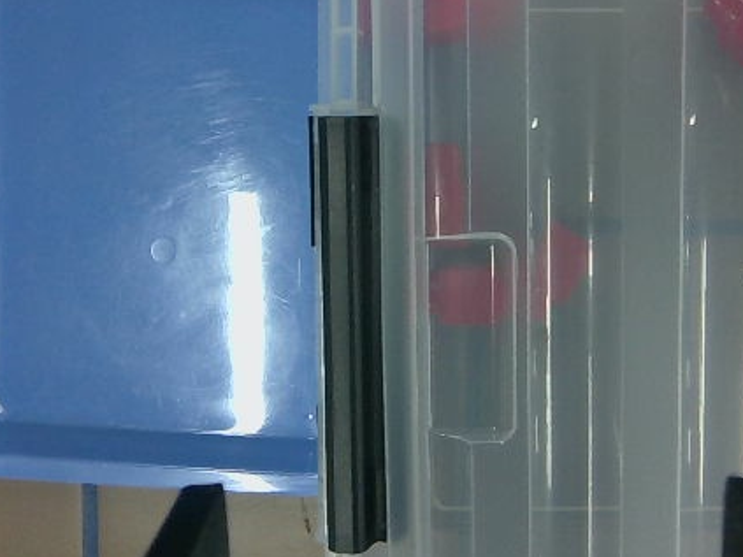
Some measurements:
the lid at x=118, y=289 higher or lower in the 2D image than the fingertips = higher
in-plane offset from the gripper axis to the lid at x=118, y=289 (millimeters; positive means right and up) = (-188, -30)
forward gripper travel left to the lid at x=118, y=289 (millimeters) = 325
